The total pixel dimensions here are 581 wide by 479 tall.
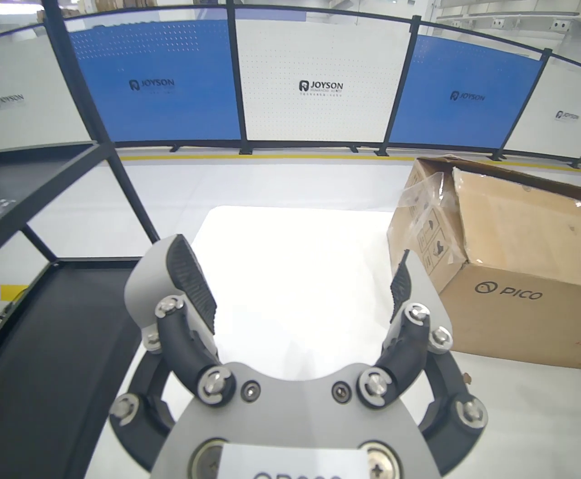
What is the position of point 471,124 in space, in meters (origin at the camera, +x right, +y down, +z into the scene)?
(1.827, -1.206, 2.164)

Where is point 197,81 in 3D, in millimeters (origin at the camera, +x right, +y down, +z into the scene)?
(-882, -1398, 1846)

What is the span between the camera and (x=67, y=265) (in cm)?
61.1

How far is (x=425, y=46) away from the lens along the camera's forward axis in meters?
1.72

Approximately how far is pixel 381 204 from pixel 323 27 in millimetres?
1492

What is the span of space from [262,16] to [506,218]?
2264 millimetres

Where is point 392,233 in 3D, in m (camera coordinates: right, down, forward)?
(0.181, -0.012, 0.412)

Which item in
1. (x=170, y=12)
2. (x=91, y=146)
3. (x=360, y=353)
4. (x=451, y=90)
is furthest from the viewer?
(x=451, y=90)

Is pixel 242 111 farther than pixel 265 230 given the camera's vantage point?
Yes

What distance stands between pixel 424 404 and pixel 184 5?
257.2cm

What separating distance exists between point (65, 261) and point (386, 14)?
2.82 meters

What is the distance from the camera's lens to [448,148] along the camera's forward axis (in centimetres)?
232.5

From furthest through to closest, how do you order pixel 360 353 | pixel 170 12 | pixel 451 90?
pixel 451 90, pixel 170 12, pixel 360 353

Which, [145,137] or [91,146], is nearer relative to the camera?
[91,146]

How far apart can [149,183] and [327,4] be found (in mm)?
2099

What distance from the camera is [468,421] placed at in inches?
2.38

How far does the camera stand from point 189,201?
63.79 inches

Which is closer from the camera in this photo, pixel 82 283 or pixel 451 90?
pixel 82 283

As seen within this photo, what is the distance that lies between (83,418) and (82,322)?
0.23 metres

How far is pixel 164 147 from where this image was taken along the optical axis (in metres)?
2.26

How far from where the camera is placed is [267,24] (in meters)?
1.62

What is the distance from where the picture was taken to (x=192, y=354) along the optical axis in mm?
67

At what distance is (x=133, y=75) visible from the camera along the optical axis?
5.798 feet
